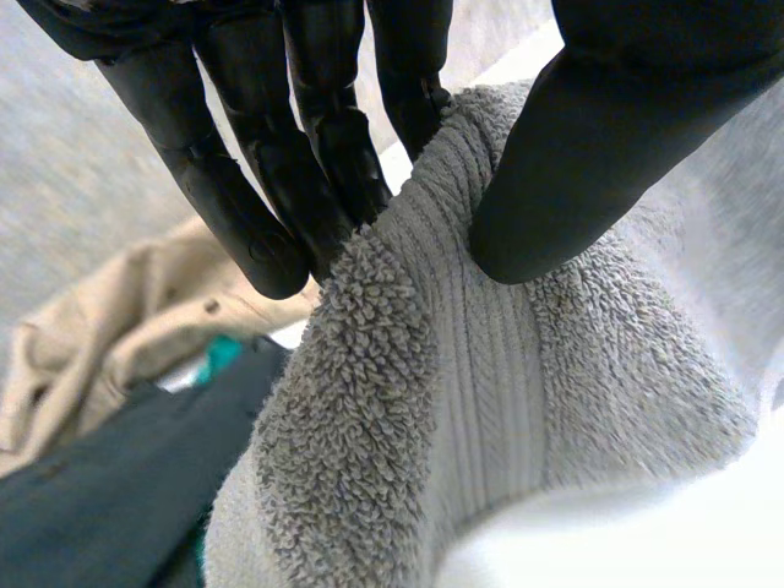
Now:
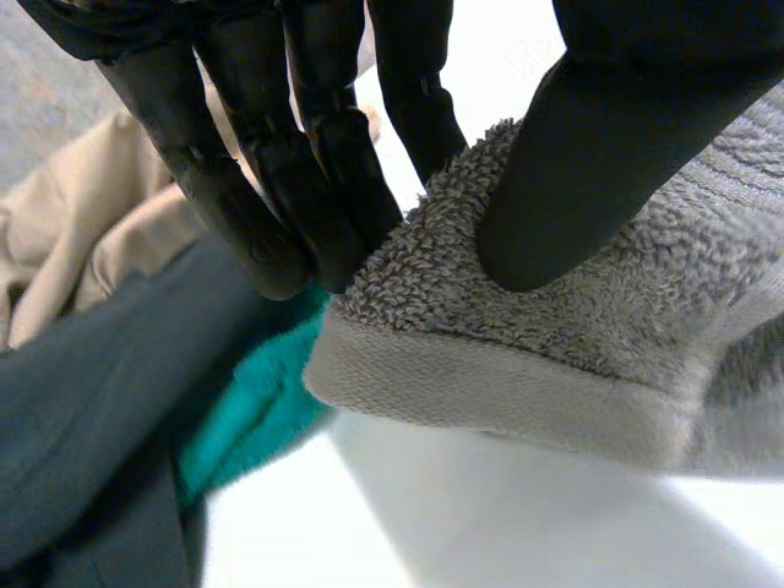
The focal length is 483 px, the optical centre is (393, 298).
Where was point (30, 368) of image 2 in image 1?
[97, 487]
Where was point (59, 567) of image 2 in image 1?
out of view
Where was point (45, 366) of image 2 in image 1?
[108, 487]
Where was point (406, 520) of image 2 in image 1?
out of view
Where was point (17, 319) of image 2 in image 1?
[38, 416]
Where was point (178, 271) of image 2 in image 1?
[196, 415]
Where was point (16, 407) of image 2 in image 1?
[90, 516]
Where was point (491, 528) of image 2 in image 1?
out of view
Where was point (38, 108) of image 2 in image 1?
[60, 232]
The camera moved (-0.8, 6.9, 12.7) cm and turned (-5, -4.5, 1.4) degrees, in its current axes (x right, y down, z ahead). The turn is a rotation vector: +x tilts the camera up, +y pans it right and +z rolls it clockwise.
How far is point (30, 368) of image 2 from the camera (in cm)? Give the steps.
In image 1: (97, 487)
Lens distortion: small
With the camera's turn undone = (97, 487) rotated by (5, 4.5, -1.4) degrees = (158, 439)
Shift in x = 158 - 30 = 128 px
Pixels from centre = 158 - 393 = -235 px
Depth = (focal length · move right - pixels from centre · move ahead) / shift = (483 · (-0.8) - (-235) · 12.7) / 128 = (-386.4 - (-2984.5)) / 128 = 2598.1 / 128 = 20.3 cm
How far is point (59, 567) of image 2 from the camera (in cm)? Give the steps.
In image 1: out of view, so can't triangulate
Depth ≈ 17.7 cm
